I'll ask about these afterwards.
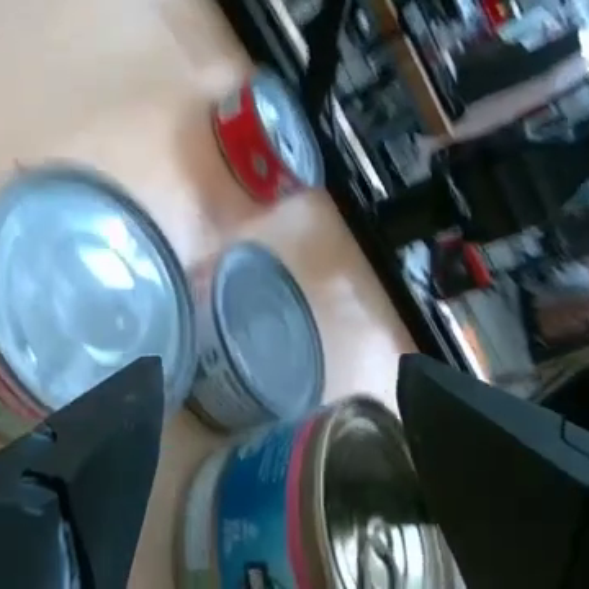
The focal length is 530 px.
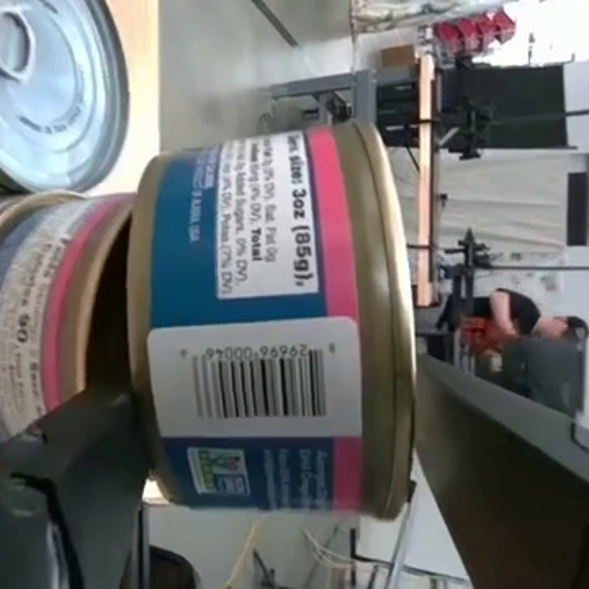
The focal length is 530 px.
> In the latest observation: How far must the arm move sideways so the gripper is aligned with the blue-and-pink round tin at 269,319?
0.003 m to the left.
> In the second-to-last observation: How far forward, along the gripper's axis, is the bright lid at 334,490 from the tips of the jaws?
0.026 m.
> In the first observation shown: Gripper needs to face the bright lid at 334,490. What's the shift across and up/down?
0.021 m to the right; 0.050 m down.
